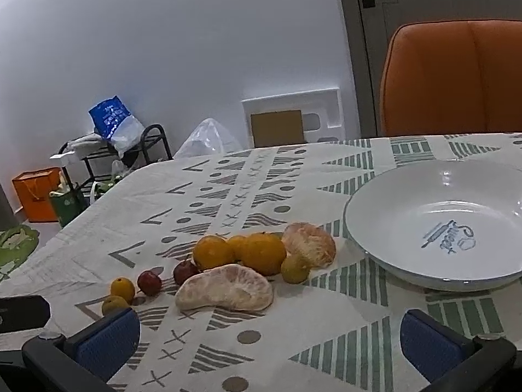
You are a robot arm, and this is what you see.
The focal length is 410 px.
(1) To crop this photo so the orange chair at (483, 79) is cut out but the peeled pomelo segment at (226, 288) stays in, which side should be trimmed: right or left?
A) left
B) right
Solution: B) right
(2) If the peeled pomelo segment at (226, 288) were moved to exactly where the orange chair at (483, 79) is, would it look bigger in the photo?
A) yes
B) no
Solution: B) no
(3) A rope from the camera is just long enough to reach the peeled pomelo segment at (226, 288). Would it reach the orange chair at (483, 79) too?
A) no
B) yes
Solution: A) no
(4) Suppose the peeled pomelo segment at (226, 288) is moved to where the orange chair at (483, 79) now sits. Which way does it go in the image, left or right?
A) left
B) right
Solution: B) right
